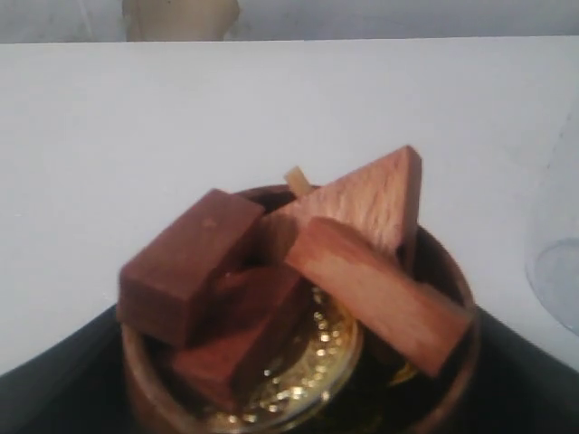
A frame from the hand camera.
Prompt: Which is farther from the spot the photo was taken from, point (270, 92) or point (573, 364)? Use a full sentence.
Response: Depth comparison of point (270, 92) and point (573, 364): the farther is point (270, 92).

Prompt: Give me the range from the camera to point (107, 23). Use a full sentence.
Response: The z-distance from the camera to point (107, 23) is 45.0 centimetres.

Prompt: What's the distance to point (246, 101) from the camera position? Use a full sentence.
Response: The estimated depth of point (246, 101) from the camera is 32.6 centimetres.

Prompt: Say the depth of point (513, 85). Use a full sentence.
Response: From the lens, point (513, 85) is about 36.7 centimetres away.

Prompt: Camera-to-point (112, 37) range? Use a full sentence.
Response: From the viewpoint of this photo, point (112, 37) is 46.0 centimetres away.

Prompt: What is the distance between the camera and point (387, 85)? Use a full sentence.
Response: Point (387, 85) has a depth from the camera of 35.7 centimetres.

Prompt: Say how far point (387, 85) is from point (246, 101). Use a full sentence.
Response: From point (387, 85) to point (246, 101) it is 11.6 centimetres.

